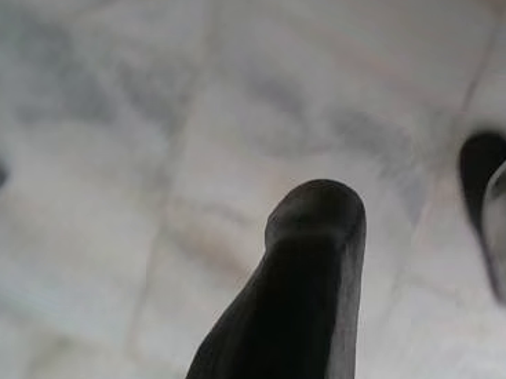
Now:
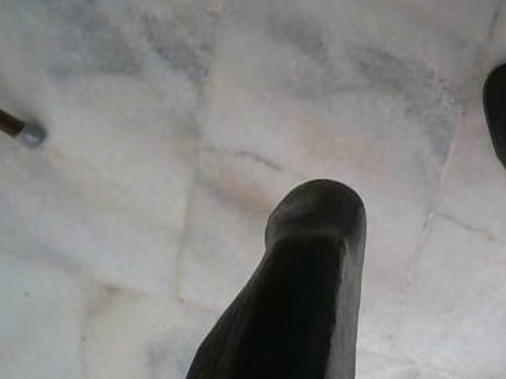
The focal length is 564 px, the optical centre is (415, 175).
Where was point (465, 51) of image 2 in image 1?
[441, 119]
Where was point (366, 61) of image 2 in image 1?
[343, 123]
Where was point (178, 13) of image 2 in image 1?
[157, 64]
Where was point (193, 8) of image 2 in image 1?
[173, 61]
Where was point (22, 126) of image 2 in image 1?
out of view
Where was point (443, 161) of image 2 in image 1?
[415, 225]
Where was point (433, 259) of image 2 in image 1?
[401, 323]
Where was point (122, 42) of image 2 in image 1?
[96, 89]
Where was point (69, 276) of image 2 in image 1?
[17, 326]
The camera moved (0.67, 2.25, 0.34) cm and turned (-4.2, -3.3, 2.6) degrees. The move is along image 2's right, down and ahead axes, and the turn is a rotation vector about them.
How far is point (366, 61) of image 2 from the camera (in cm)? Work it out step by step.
Same point in image 1: (343, 123)
Lens distortion: small
Without the rotation = (343, 123) rotated by (4.2, 3.3, -2.6) degrees = (372, 84)
Shift in y = 84 - 61 = 23 px
Pixels from centre = 84 - 175 = -91 px
Depth = (focal length * move down - pixels from centre * move ahead) / shift = (564 * 2.25 - (-91) * 0.34) / 23 = (1269 - (-30.94)) / 23 = 1299.94 / 23 = 56.5 cm
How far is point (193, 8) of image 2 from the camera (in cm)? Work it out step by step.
Same point in image 1: (173, 61)
Lens distortion: small
Without the rotation = (173, 61) rotated by (4.2, 3.3, -2.6) degrees = (201, 31)
Shift in y = 31 - 8 = 23 px
Pixels from centre = 31 - 175 = -144 px
Depth = (focal length * move down - pixels from centre * move ahead) / shift = (564 * 2.25 - (-144) * 0.34) / 23 = (1269 - (-48.96)) / 23 = 1317.96 / 23 = 57.3 cm
